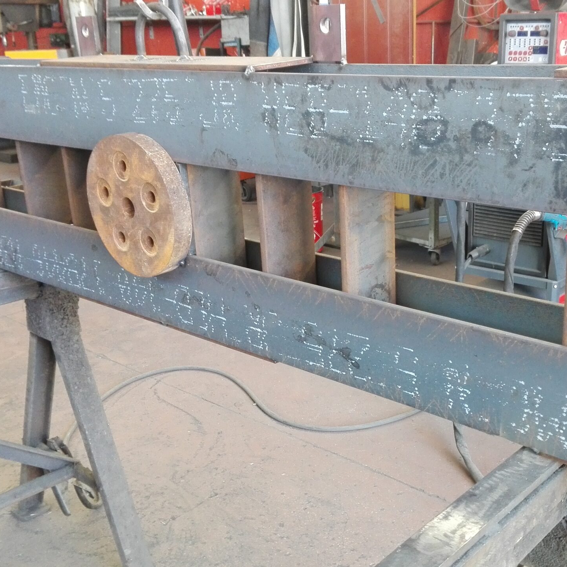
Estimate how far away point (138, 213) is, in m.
1.20
